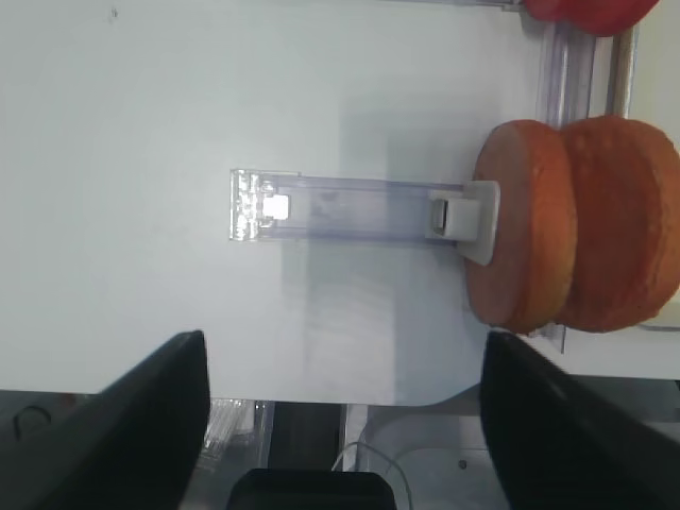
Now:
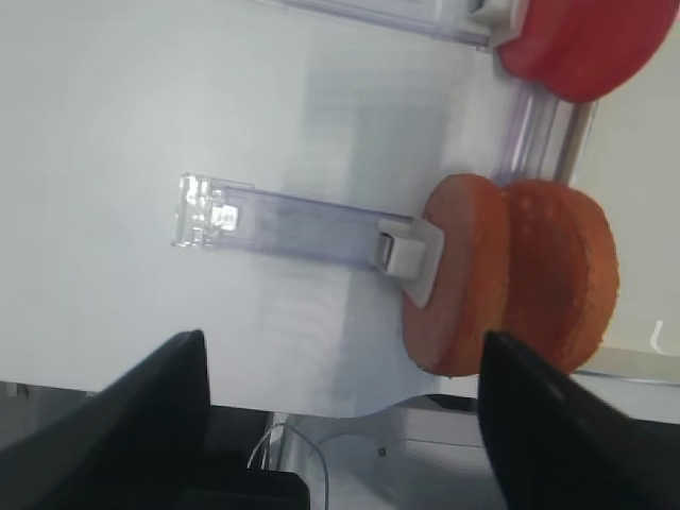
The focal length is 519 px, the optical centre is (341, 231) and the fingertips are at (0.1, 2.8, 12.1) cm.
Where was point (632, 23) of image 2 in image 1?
out of view
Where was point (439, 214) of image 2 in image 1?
[490, 168]
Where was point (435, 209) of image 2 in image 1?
[485, 166]
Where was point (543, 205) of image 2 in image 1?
[599, 139]
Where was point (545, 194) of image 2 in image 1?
[599, 128]
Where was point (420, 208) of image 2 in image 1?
[469, 173]
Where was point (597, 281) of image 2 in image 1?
[671, 200]
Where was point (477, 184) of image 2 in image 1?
[527, 125]
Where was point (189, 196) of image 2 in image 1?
[241, 190]
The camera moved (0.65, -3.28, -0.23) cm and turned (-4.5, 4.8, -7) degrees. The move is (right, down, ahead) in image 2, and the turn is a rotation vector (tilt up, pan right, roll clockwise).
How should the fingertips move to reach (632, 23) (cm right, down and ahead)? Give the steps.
Same point in image 1: out of view, so can't triangulate
Depth ≈ 20.1 cm
Right of the camera ≈ 11.2 cm
Down from the camera ≈ -7.9 cm
From the fingertips = (right, down, depth) - fingertips = (11.2, -7.9, 20.1) - (0.1, 2.8, 12.1) = (11.1, -10.7, 8.0) cm
If I closed now, would that point be between the fingertips? no
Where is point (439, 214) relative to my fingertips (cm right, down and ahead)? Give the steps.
Same point in image 1: (490, 168)
Lens distortion: small
With the camera's turn undone = (490, 168) rotated by (4.5, -4.8, 7) degrees = (454, 144)
Parallax in y = 144 - 214 = -70 px
Pixels from centre = 144 - 231 = -87 px
Depth = (focal length * move down - pixels from centre * move ahead) / parallax = (519 * (-3.28) - (-87) * (-0.23)) / (-70) = (-1702.32 - 20.01) / (-70) = -1722.33 / (-70) = 24.6 cm
Right of the camera = (x - centre x) * depth / focal length = (439 - 341) * 24.6 / 519 = 4.6 cm
Down from the camera = (y - centre y) * depth / focal length = (214 - 231) * 24.6 / 519 = -0.8 cm
From the fingertips = (right, down, depth) - fingertips = (4.6, -0.8, 24.6) - (0.1, 2.8, 12.1) = (4.5, -3.6, 12.5) cm
If I closed now, would that point be between the fingertips? no
